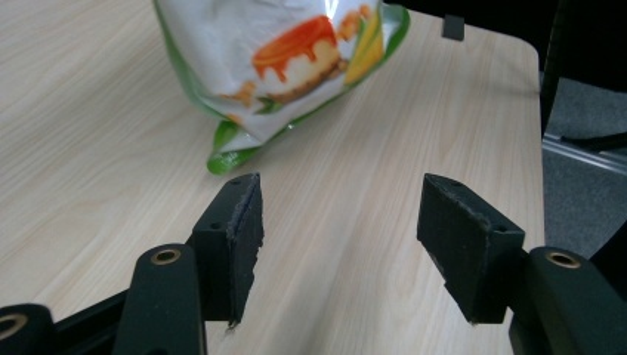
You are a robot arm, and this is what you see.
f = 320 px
The camera is separated from pixel x=465, y=56 by 29.8 cm.
Comparing pixel x=101, y=212 and pixel x=485, y=133, the smaller distance from the camera belongs to pixel x=101, y=212.
Of pixel x=12, y=157 and pixel x=468, y=193, the more remote from the camera is pixel x=12, y=157.
The 3D distance between pixel x=485, y=133 and pixel x=101, y=212 comes to 25.9 cm.
The estimated depth of pixel x=312, y=148 from the camera is 21.6 cm.
The scene depth at pixel x=503, y=136 is 23.6 cm.
